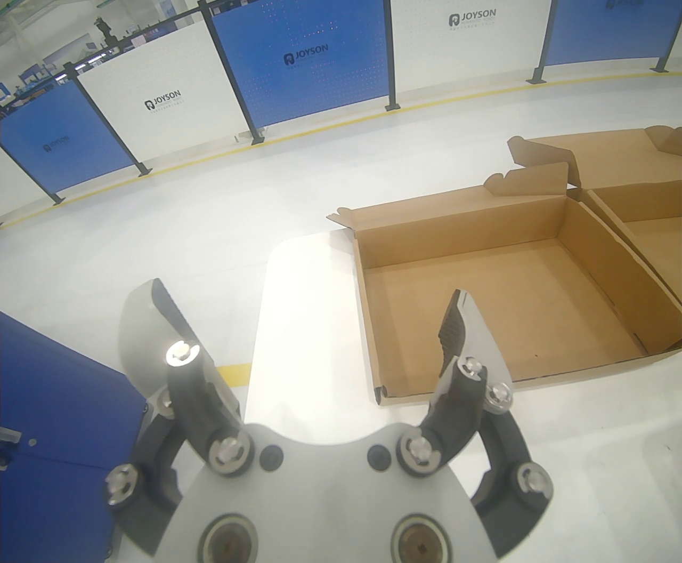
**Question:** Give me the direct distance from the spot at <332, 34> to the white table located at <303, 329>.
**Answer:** The distance is about 299cm.

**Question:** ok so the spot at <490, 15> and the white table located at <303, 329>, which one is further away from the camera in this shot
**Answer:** It would be the spot at <490, 15>.

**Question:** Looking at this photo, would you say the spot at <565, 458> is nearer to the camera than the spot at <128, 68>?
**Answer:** Yes.

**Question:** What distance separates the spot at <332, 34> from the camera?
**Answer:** Maybe 223cm.

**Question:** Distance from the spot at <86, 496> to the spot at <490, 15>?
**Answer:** Straight line: 410cm.

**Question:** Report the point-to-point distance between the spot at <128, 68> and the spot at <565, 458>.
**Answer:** They're about 391cm apart.

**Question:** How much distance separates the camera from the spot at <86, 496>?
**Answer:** The camera is 78cm from the spot at <86, 496>.

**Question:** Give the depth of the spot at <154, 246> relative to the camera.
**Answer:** Estimated at 200cm.

